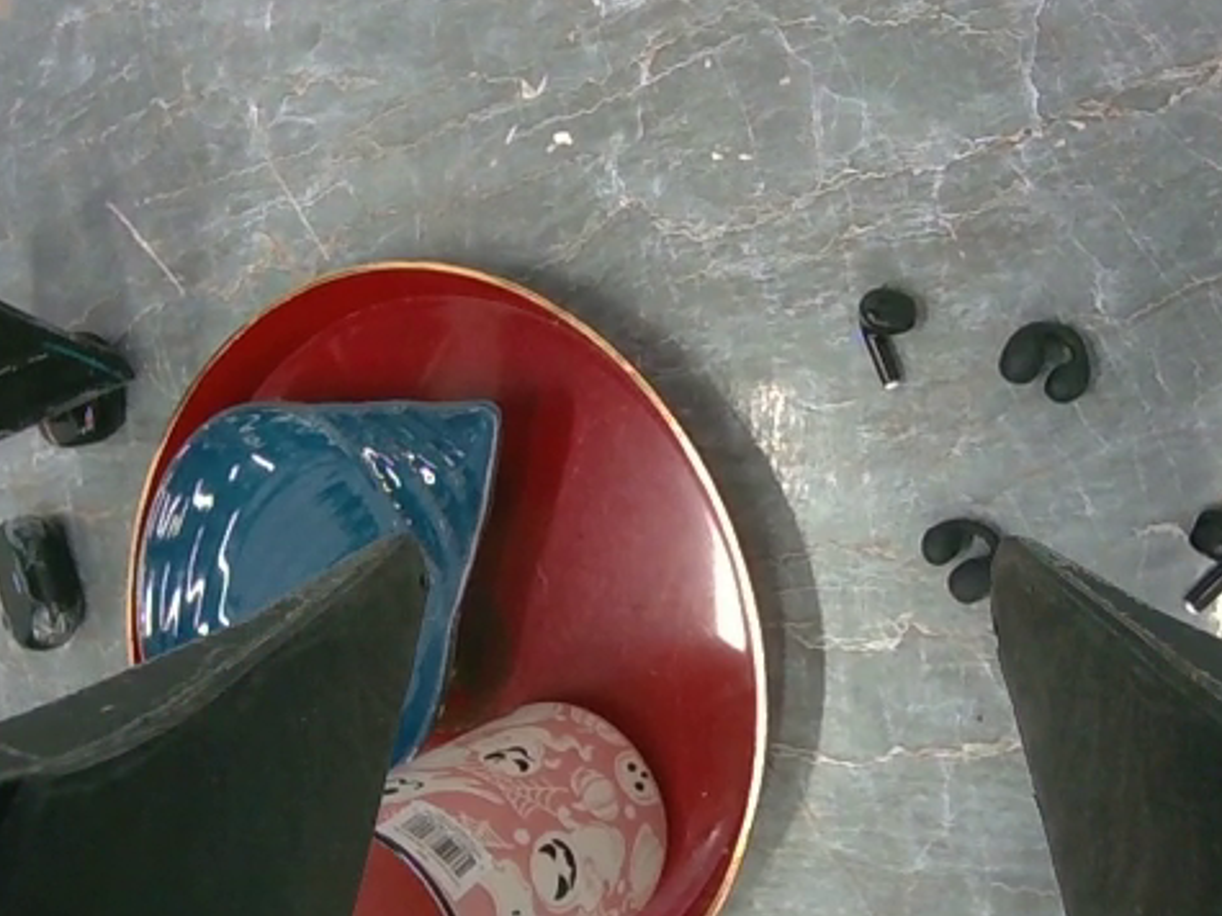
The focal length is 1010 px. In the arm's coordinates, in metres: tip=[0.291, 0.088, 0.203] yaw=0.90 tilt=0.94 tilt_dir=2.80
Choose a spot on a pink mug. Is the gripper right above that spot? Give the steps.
Pink mug: at (531, 822)
Where the gripper would land: (952, 486)
Offset right in the image: about -0.110 m
Offset up in the image: about -0.098 m
Image right, in the arm's axes = (cos(yaw), sin(yaw)) = (cos(0.90), sin(0.90)) = (0.622, 0.783)
Image up, in the arm's axes = (-sin(yaw), cos(yaw)) = (-0.783, 0.622)
Move = offset right * image right + offset up * image up = -0.110 * (0.622, 0.783) + (-0.098) * (-0.783, 0.622) = (0.008, -0.147) m
Target = tip + move = (0.291, 0.088) + (0.008, -0.147) = (0.299, -0.059) m
Distance to move = sqrt(0.008^2 + (-0.147)^2) = 0.147 m
Lined up (within 0.02 m)? 0.147 >= 0.02, so no
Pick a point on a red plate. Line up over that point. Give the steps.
Red plate: at (611, 585)
Where the gripper would land: (952, 486)
Offset right in the image: about -0.123 m
Offset up in the image: about -0.039 m
Image right, in the arm's axes = (cos(yaw), sin(yaw)) = (cos(0.90), sin(0.90)) = (0.622, 0.783)
Image up, in the arm's axes = (-sin(yaw), cos(yaw)) = (-0.783, 0.622)
Move = offset right * image right + offset up * image up = -0.123 * (0.622, 0.783) + (-0.039) * (-0.783, 0.622) = (-0.046, -0.121) m
Target = tip + move = (0.291, 0.088) + (-0.046, -0.121) = (0.245, -0.033) m
Distance to move = sqrt((-0.046)^2 + (-0.121)^2) = 0.129 m
Lined up already (within 0.02 m)? 0.129 >= 0.02, so no
